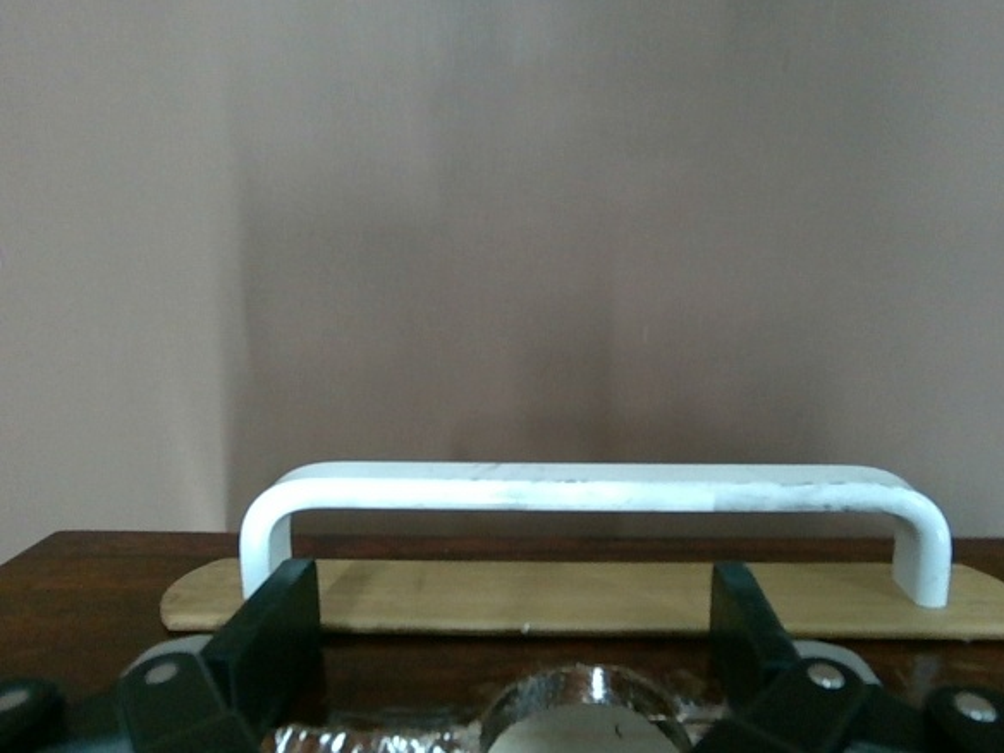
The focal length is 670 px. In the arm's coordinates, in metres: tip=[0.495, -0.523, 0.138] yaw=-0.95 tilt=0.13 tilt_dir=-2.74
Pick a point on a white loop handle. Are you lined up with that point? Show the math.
White loop handle: at (341, 485)
Going straight down, the gripper lands at: (541, 416)
Offset right in the image ≈ -0.043 m
Offset up in the image ≈ 0.027 m, ignoring height (the point only appears below the landing spot because of the viewpoint)
Image right, in the arm's axes = (cos(yaw), sin(yaw)) = (cos(-0.95), sin(-0.95)) = (0.582, -0.813)
Image up, in the arm's axes = (-sin(yaw), cos(yaw)) = (0.813, 0.582)
Move = offset right * image right + offset up * image up = -0.043 * (0.582, -0.813) + 0.027 * (0.813, 0.582) = (-0.003, 0.051) m
Target = tip + move = (0.495, -0.523) + (-0.003, 0.051) = (0.492, -0.472) m
Distance to move = sqrt((-0.003)^2 + 0.051^2) = 0.051 m
Lined up (within 0.02 m)? 0.051 >= 0.02, so no
